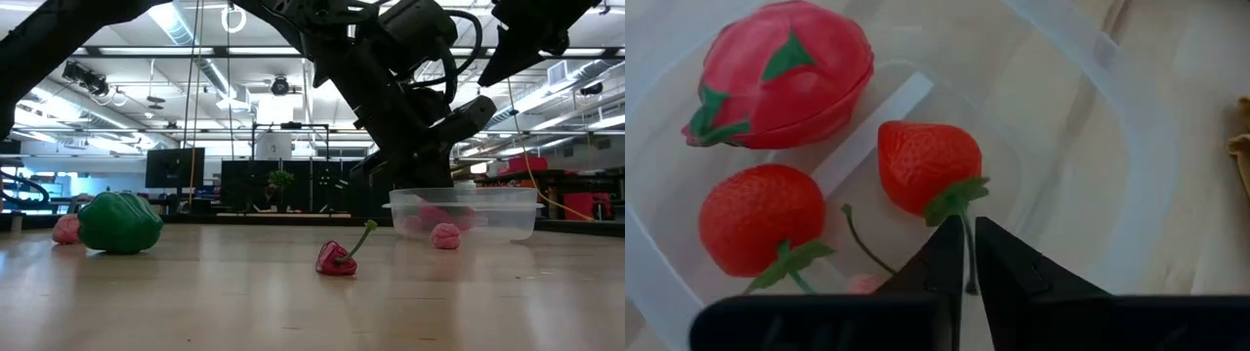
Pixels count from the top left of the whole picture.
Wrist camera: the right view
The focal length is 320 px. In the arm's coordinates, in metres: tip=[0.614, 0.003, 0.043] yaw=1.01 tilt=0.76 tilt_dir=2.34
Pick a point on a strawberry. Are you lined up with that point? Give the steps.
Strawberry: pixel (925, 167)
Where the gripper would land if lowered vertically: (944, 250)
Gap right in the image: about -0.015 m
Gap up in the image: about 0.025 m
Image right, in the arm's axes = (cos(yaw), sin(yaw)) = (cos(1.01), sin(1.01)) = (0.532, 0.847)
Image up, in the arm's axes = (-sin(yaw), cos(yaw)) = (-0.847, 0.532)
Move = gap right * image right + gap up * image up = -0.015 * (0.532, 0.847) + 0.025 * (-0.847, 0.532) = (-0.029, 0.001) m
Target = tip + move = (0.614, 0.003) + (-0.029, 0.001) = (0.585, 0.004) m
Length of the move = sqrt((-0.029)^2 + 0.001^2) = 0.029 m
Lined up (within 0.02 m)? 0.029 >= 0.02, so no
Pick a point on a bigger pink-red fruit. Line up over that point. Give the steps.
Bigger pink-red fruit: pixel (785, 72)
Where the gripper would land if lowered vertically: (944, 250)
Gap right in the image: about -0.065 m
Gap up in the image: about 0.049 m
Image right, in the arm's axes = (cos(yaw), sin(yaw)) = (cos(1.01), sin(1.01)) = (0.532, 0.847)
Image up, in the arm's axes = (-sin(yaw), cos(yaw)) = (-0.847, 0.532)
Move = gap right * image right + gap up * image up = -0.065 * (0.532, 0.847) + 0.049 * (-0.847, 0.532) = (-0.076, -0.029) m
Target = tip + move = (0.614, 0.003) + (-0.076, -0.029) = (0.538, -0.026) m
Length of the move = sqrt((-0.076)^2 + (-0.029)^2) = 0.081 m
Lined up already (within 0.02 m)? 0.081 >= 0.02, so no
